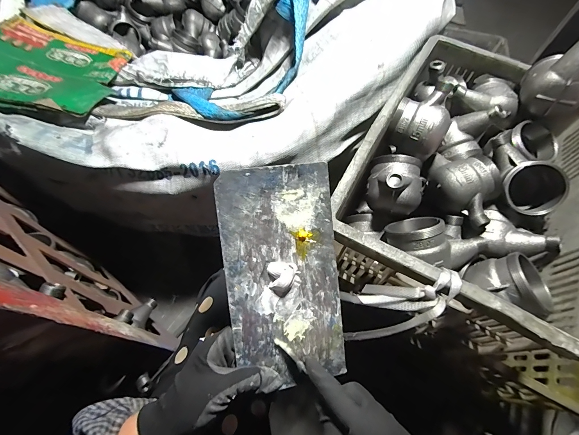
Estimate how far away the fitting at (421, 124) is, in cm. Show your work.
Edge pixels: (447, 76), (409, 156)
Real size ~ 14.1 cm
Size in pixels = sqrt((447 - 409)**2 + (156 - 76)**2) = 89 px
Focal length ~ 280 px
Distance from the camera = focal length * real size / size in pixels = 280 * 14.1 / 89 = 44.4 cm
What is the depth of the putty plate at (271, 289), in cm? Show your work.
Edge pixels: (263, 166), (291, 387)
Real size ~ 23.2 cm
Size in pixels = sqrt((291 - 263)**2 + (387 - 166)**2) = 223 px
Distance from the camera = focal length * real size / size in pixels = 280 * 23.2 / 223 = 29.1 cm
